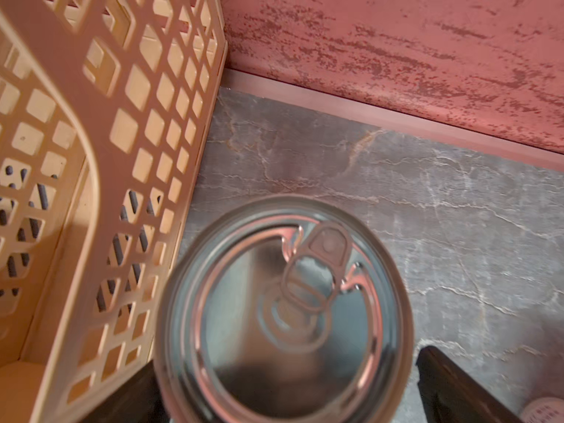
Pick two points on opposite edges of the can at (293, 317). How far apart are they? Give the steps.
Real size ≈ 8.7 cm
Edges: (157, 319), (411, 316)
Size in pixels = √((411 − 157)² + (319 − 316)²) = 254 px
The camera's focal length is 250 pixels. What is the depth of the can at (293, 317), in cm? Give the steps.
Depth = focal length × real size ÷ size in pixels = 250 × 8.7 ÷ 254 = 8.6 cm
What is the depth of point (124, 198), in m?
0.118
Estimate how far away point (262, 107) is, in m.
0.216
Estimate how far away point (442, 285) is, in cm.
20.5
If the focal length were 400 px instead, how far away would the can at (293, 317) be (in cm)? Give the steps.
Depth = focal length × real size ÷ size in pixels = 400 × 8.7 ÷ 254 = 13.7 cm
